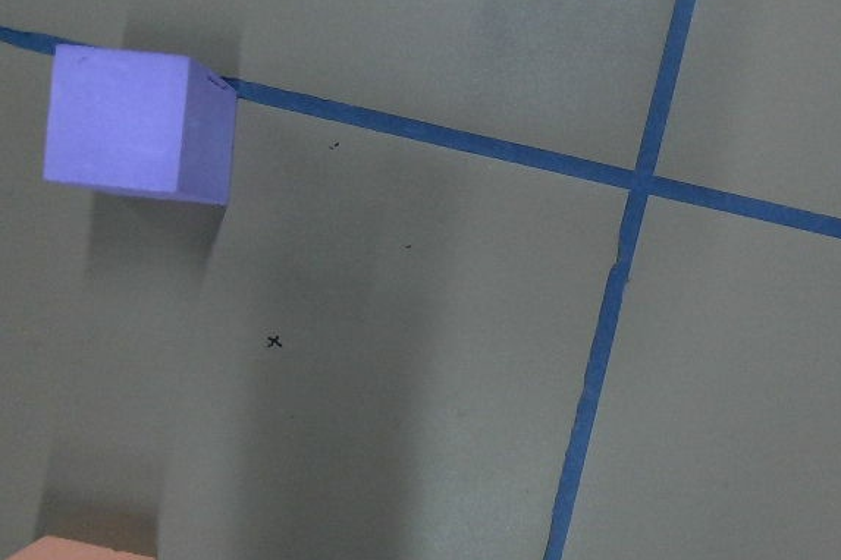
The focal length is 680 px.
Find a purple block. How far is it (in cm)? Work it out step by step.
Location: (141, 122)
Edges: (134, 194), (148, 53)
Apparent span = √((148 − 134)² + (194 − 53)²) = 142 px
Physical span ≈ 6.1 cm
Distance = focal length × physical span ÷ apparent span = 680 × 6.1 ÷ 142 = 29.2 cm
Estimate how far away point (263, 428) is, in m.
0.352
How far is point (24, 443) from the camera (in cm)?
35.2
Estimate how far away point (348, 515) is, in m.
0.352
